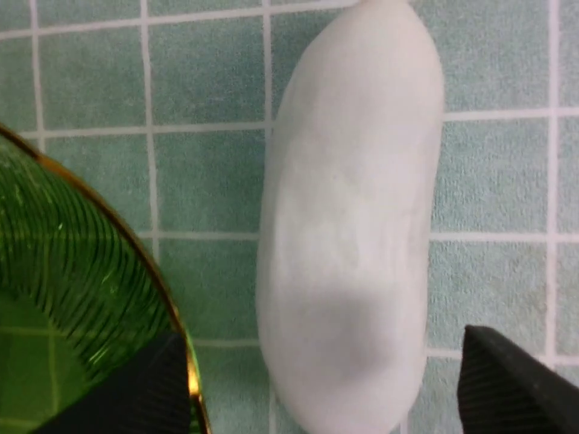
- the point at (128, 88)-the point at (484, 152) closer to camera: The point at (484, 152)
- distance the point at (484, 152) to the point at (164, 220): 113 millimeters
- nearest to cam (the point at (310, 207)|the point at (446, 409)): The point at (310, 207)
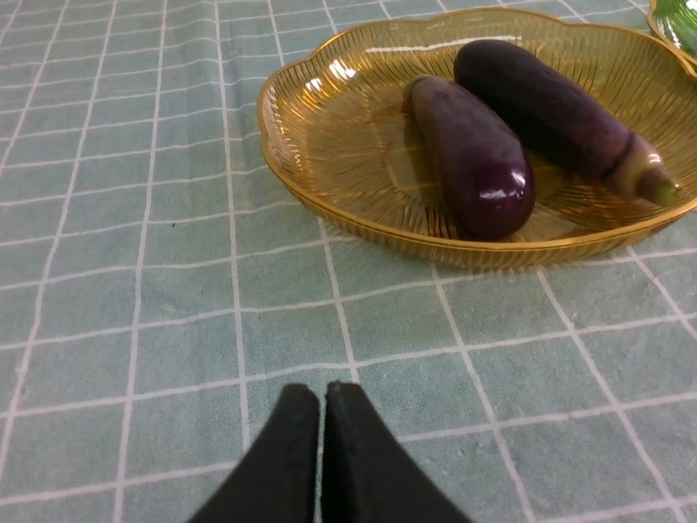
- the point at (363, 337)-the point at (308, 249) closer to camera: The point at (363, 337)
- distance the point at (308, 249) to the point at (210, 147): 124 millimeters
- nearest to cam (the point at (619, 410)|the point at (210, 147)): The point at (619, 410)
